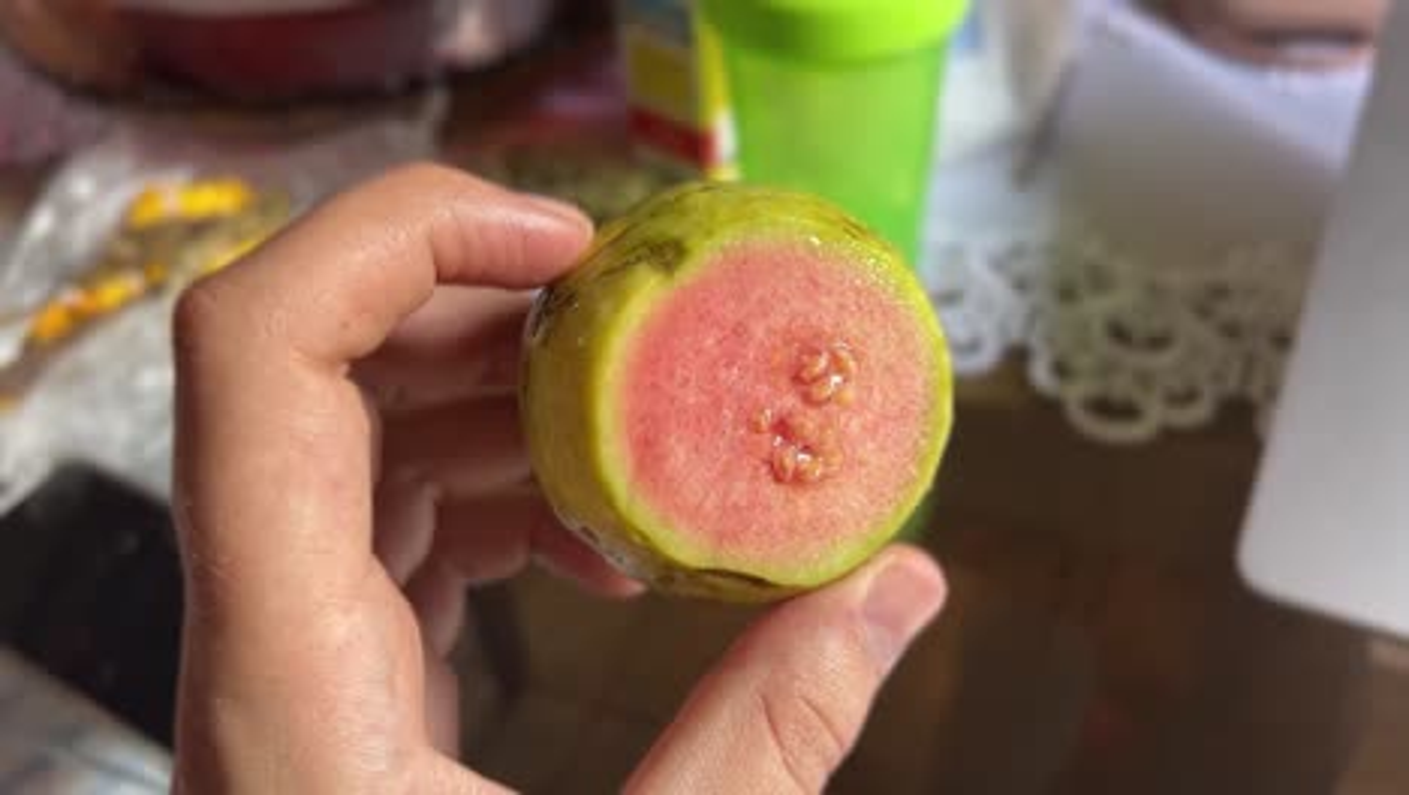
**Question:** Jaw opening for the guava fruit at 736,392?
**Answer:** ~5.0 cm.

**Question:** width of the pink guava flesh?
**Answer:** ~3.7 cm.

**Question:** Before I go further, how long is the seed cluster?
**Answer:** ~1.7 cm.

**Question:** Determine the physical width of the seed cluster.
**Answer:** ~0.9 cm.

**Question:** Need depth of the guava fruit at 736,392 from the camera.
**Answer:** ~24.3 cm.

